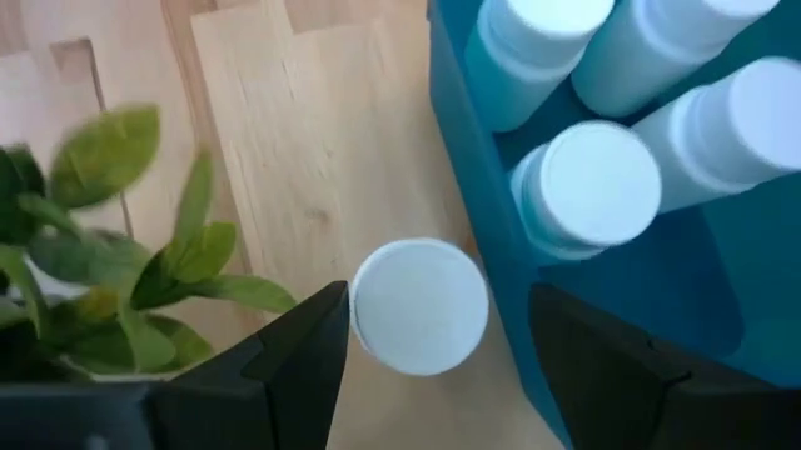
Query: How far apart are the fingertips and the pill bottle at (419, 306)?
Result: 0.9 cm
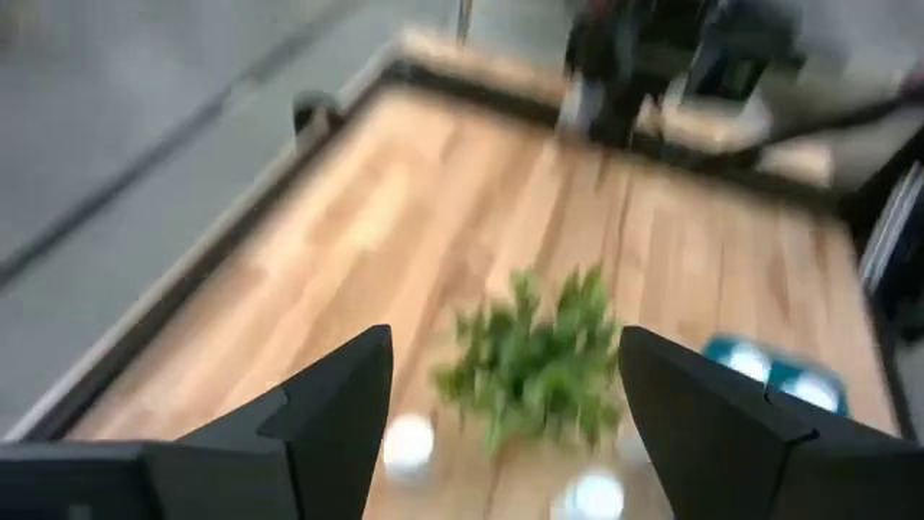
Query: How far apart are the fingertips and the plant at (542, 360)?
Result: 25.1 cm
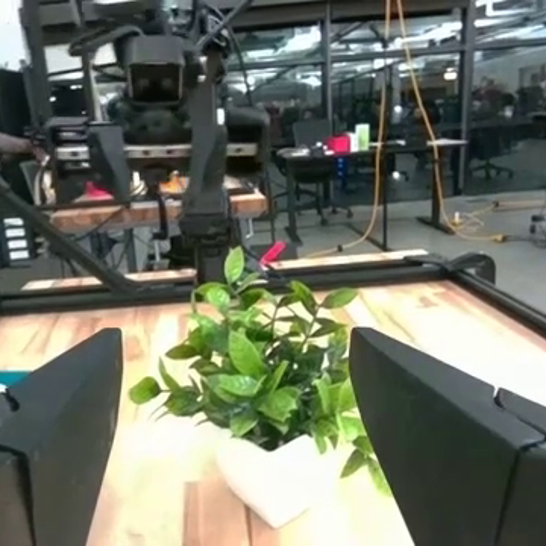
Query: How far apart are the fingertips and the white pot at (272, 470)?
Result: 24.0 cm
